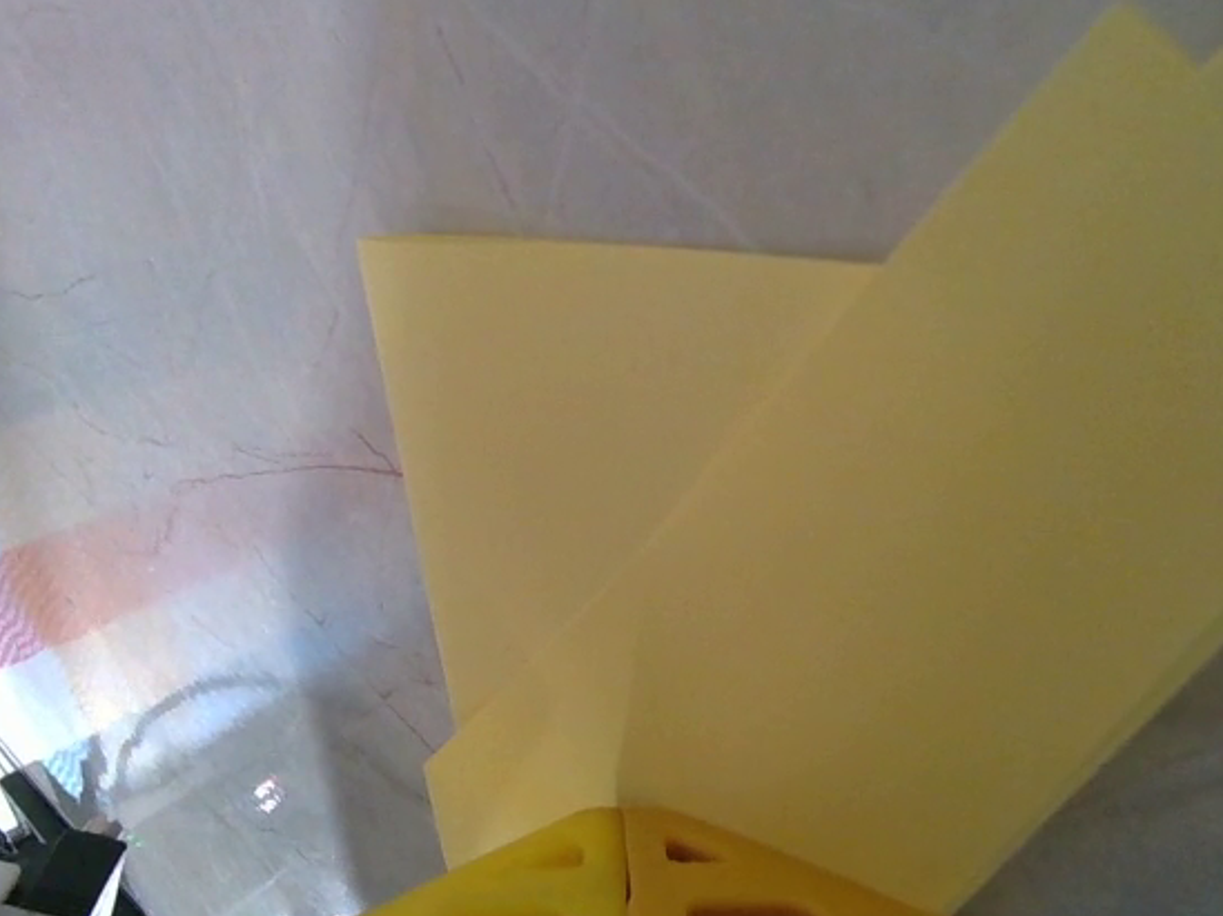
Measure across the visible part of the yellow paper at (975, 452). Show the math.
True span ~ 2.9 cm
Endpoints: (838, 330), (1204, 655)
Span in the image = sqrt((1204 - 838)**2 + (655 - 330)**2) = 489 px
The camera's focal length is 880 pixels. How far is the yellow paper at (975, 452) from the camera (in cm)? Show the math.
Distance from the camera = focal length * true span / span in the image = 880 * 2.9 / 489 = 5.2 cm
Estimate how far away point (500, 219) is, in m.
0.072
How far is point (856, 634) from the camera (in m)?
0.064
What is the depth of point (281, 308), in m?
0.099
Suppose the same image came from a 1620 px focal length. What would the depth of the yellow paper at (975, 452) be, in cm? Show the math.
Distance from the camera = focal length * true span / span in the image = 1620 * 2.9 / 489 = 9.6 cm
